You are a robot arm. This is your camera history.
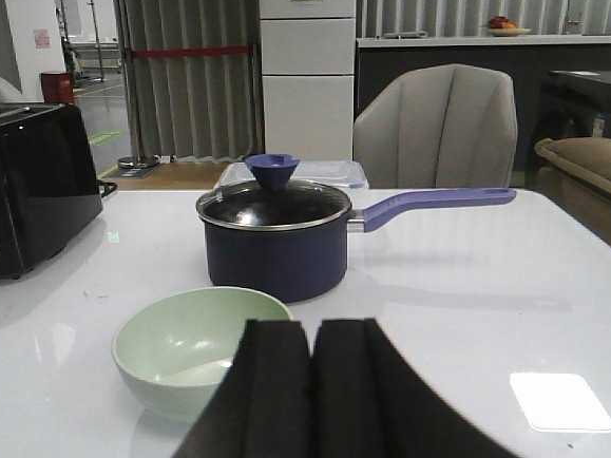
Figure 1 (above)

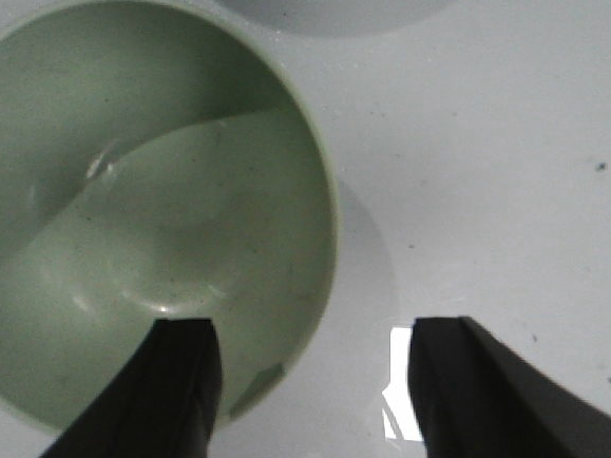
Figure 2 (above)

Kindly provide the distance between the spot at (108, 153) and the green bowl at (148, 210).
around 29 millimeters

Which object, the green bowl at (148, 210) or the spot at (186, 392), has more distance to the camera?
the green bowl at (148, 210)

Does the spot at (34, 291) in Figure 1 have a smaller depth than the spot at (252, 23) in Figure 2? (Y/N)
N

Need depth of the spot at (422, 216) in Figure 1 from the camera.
around 795 millimeters

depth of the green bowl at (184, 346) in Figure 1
around 470 millimeters

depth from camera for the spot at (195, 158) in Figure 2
around 216 millimeters

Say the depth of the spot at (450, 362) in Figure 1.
around 455 millimeters

